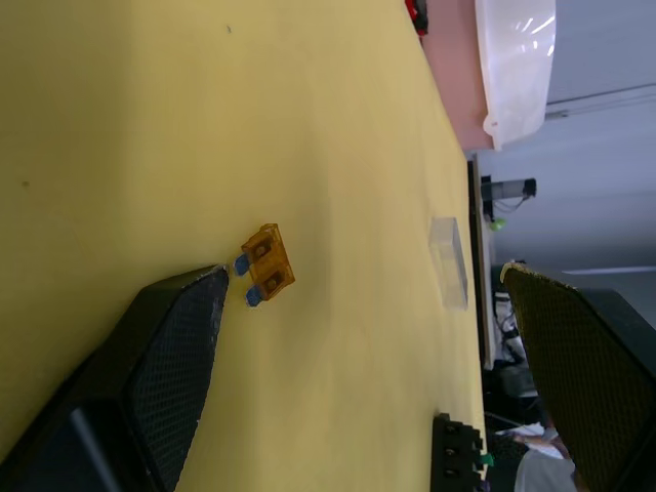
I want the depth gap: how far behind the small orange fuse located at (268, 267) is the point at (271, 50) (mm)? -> 27 millimetres.
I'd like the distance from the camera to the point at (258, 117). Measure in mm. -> 127 millimetres.
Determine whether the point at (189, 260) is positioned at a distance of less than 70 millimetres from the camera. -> No.
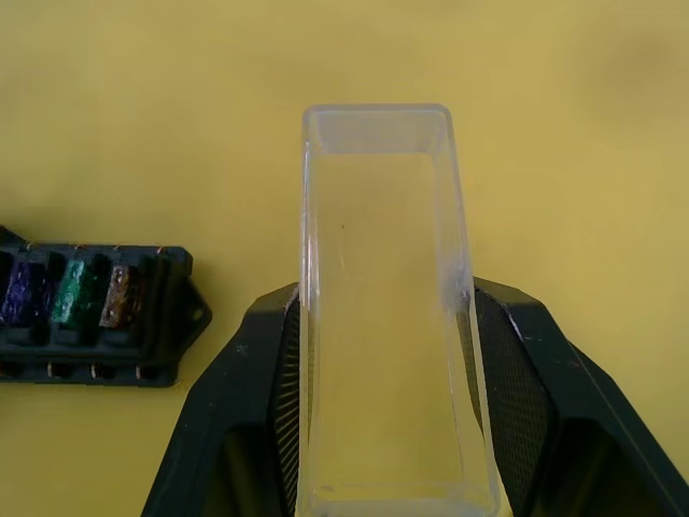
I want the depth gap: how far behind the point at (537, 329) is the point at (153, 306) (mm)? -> 71 millimetres.
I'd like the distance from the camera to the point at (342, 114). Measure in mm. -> 109 millimetres.
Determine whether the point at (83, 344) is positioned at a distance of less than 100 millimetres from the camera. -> No.
